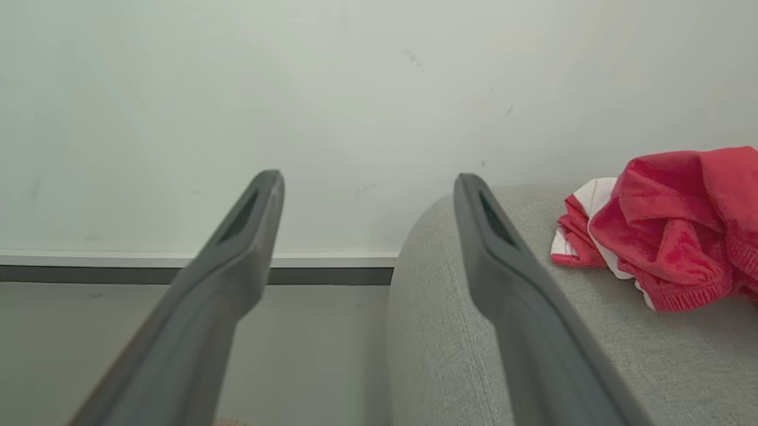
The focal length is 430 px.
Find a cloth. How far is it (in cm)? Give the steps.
Position in the image: (692, 226)
Endpoints: (702, 306), (744, 148)
Apparent span = √((744 − 702)² + (306 − 148)²) = 163 px
Real span ≈ 9.9 cm
Depth = focal length × real span / apparent span = 430 × 9.9 / 163 = 26.1 cm
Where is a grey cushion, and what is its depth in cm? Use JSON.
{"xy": [724, 383], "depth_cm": 23.9}
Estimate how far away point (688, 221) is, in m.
0.269
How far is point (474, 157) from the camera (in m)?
0.729
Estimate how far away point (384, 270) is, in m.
0.815
